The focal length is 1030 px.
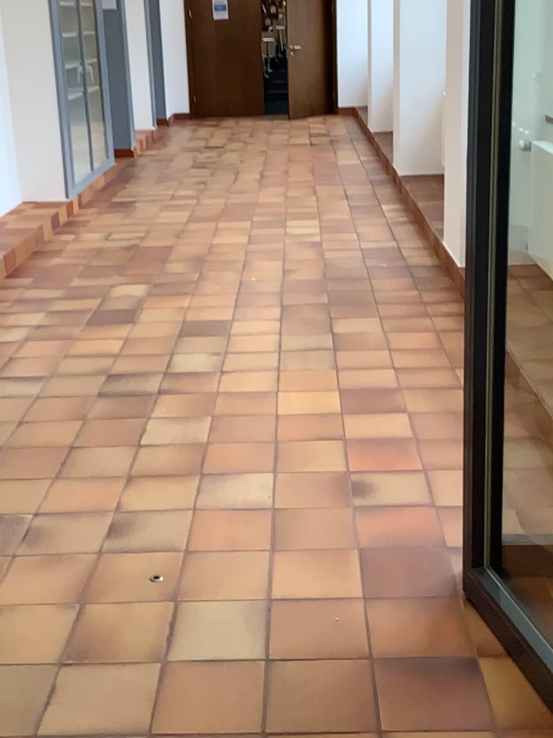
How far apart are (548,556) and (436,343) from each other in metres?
1.94

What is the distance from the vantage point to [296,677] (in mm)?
2479

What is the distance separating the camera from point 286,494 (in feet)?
11.0

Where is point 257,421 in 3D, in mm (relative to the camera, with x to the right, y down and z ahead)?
(-72, 194, 3937)

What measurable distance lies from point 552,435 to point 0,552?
1.83 m

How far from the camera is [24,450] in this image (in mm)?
3728

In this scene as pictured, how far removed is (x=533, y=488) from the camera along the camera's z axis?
325 cm

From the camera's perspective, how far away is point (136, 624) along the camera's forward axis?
8.87 ft

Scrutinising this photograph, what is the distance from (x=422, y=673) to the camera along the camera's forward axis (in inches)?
97.3

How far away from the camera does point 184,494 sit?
3.38 metres

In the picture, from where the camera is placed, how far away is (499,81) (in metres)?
2.42

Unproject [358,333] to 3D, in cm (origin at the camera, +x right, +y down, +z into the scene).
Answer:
(39, -17, 489)

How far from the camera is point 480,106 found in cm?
244

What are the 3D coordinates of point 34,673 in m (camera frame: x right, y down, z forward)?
(-0.57, 0.71, 2.52)
